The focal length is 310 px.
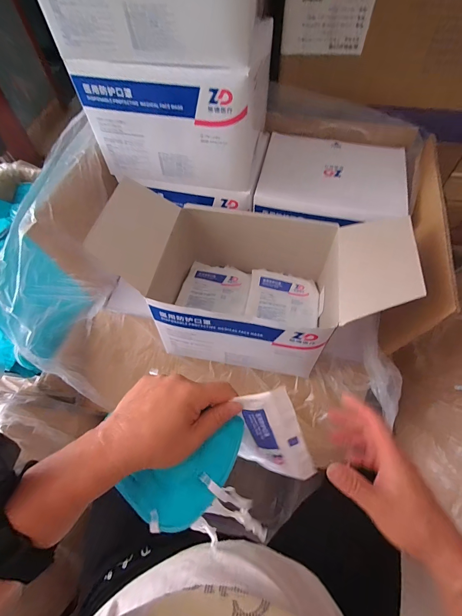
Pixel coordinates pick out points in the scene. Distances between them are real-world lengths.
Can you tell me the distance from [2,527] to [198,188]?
0.518m

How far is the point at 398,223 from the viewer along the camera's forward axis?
454 mm

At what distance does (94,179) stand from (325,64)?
46.7 cm

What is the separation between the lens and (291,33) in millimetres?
527

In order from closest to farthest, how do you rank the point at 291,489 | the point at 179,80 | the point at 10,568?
the point at 10,568, the point at 179,80, the point at 291,489

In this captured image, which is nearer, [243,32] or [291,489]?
[243,32]

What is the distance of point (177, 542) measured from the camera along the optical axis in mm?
434

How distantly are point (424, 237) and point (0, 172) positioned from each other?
104.1cm

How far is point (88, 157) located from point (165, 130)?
0.157 m

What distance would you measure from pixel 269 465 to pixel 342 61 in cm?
67.1

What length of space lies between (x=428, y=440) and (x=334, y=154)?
57.2 centimetres

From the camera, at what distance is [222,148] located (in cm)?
48.2

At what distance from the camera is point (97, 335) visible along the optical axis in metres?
0.603

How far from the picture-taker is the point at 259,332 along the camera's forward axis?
1.418ft

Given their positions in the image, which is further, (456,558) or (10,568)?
(456,558)

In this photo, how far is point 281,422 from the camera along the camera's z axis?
0.292 meters

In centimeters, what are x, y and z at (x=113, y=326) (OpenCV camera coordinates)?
(-23.2, 3.7, 60.8)

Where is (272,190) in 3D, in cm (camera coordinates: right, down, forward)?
(7.5, -21.2, 55.4)

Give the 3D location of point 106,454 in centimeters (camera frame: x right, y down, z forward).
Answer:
(-9.6, 11.3, 23.7)

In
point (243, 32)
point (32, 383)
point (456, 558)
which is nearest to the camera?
point (456, 558)

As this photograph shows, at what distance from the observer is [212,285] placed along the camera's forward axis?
598 millimetres

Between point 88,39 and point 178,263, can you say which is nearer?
point 88,39

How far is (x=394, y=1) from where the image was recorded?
18.90 inches
